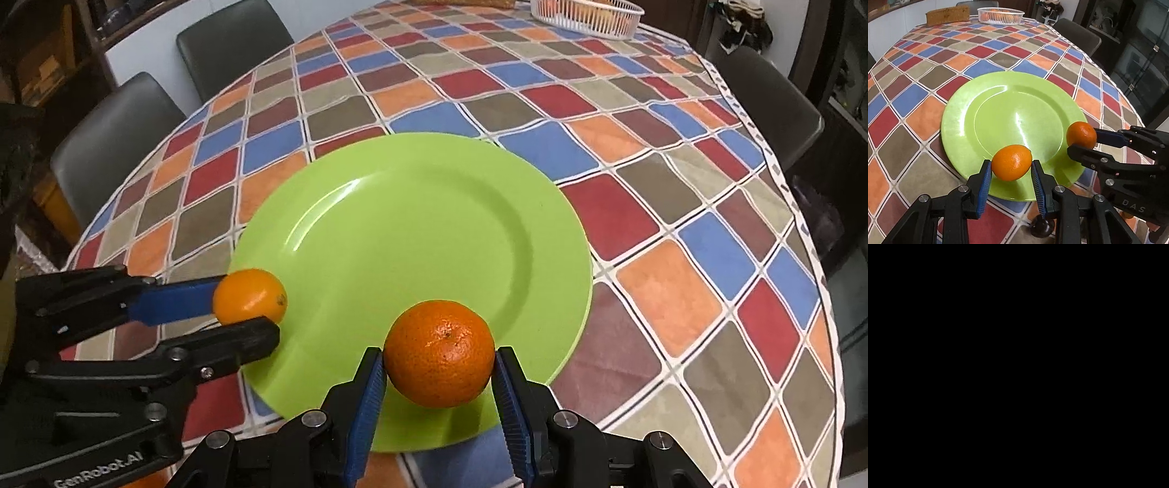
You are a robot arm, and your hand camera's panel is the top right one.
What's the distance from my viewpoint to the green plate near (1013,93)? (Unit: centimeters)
Roughly 23 cm from the viewpoint.

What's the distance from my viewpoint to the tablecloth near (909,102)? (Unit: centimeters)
Roughly 19 cm from the viewpoint.

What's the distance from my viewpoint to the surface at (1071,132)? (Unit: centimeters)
Roughly 15 cm from the viewpoint.

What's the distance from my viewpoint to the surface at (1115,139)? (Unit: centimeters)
Roughly 13 cm from the viewpoint.

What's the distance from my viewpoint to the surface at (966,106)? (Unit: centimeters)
Roughly 19 cm from the viewpoint.

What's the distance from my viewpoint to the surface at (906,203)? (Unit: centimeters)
Roughly 10 cm from the viewpoint.

